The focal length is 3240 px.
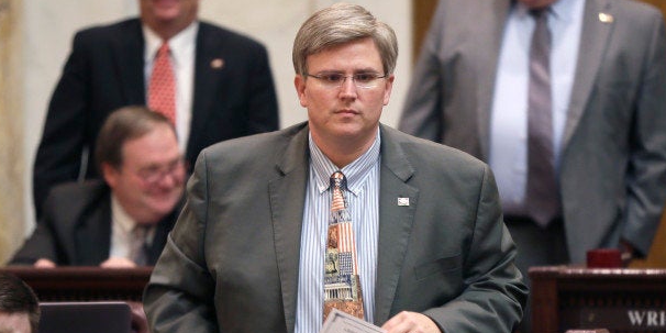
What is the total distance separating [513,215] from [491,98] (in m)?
0.45

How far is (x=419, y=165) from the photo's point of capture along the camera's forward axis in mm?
7965

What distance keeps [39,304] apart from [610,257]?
2.84 m

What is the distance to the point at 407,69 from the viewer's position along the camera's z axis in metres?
15.9

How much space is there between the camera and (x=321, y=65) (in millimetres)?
7672

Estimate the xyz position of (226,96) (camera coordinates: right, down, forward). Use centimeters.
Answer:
(-44, -29, 1334)

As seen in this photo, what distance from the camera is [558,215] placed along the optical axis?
1184cm

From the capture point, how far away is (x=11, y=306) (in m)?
7.05

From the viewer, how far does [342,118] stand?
7.68 metres

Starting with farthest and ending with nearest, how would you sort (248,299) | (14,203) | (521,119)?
(14,203) > (521,119) > (248,299)

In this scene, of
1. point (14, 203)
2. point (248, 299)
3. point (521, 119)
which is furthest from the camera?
point (14, 203)

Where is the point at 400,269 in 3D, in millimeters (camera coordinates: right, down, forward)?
(160, 244, 7652)

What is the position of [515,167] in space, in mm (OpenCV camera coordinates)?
(667, 4, 11813)

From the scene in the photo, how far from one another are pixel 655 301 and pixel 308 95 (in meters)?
2.51

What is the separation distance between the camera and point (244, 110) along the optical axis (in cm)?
1351

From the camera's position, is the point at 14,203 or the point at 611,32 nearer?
the point at 611,32

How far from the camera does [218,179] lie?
7922 millimetres

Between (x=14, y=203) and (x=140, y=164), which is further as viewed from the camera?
(x=14, y=203)

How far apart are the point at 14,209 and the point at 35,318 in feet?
29.2

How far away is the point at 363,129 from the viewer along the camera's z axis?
305 inches

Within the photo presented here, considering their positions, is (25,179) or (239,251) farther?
(25,179)

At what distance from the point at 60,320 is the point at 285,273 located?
0.91 meters

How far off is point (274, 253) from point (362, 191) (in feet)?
1.02
